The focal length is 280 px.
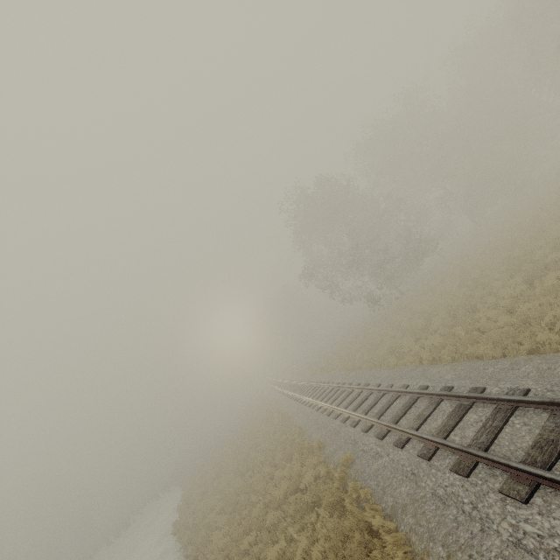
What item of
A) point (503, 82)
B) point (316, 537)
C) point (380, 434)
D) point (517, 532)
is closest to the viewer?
point (517, 532)

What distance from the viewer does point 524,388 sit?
6.42m

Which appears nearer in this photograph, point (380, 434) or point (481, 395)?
point (481, 395)

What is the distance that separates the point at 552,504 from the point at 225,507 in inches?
645

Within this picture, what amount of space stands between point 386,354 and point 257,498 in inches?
424

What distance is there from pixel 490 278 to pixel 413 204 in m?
23.3

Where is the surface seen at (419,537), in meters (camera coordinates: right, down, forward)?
(2.70, 4.98, 5.41)

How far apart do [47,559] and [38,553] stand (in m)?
2.65

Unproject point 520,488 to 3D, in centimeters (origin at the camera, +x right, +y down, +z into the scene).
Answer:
(390, 339, 455)

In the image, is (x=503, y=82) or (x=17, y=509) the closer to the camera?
(x=503, y=82)

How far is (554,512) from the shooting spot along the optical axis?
400 centimetres

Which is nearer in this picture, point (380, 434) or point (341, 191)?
point (380, 434)

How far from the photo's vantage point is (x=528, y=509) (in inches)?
168

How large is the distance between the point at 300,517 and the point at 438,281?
22.1 metres

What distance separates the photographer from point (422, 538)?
5352 millimetres

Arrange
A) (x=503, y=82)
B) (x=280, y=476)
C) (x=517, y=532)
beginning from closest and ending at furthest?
(x=517, y=532)
(x=280, y=476)
(x=503, y=82)

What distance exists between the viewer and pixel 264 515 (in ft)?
36.3
